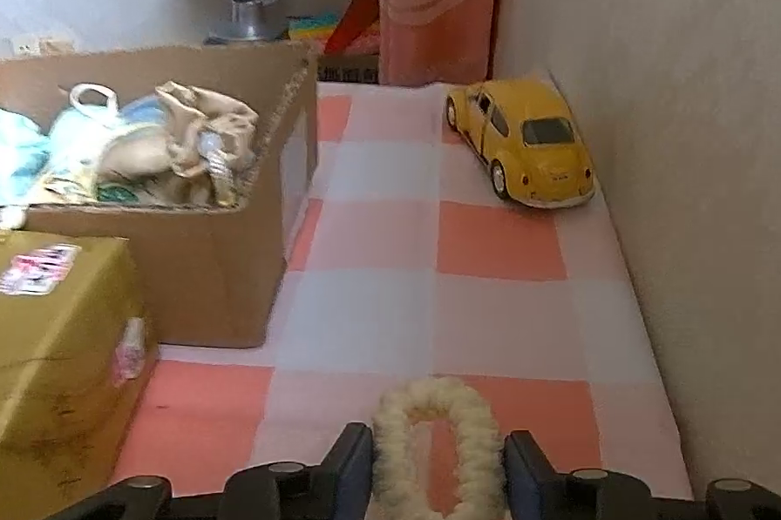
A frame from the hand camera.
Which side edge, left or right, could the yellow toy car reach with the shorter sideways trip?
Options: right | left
right
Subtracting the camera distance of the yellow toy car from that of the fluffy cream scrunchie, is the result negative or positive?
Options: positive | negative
negative
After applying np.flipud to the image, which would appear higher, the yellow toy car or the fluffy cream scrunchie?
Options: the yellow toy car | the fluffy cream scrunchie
the fluffy cream scrunchie
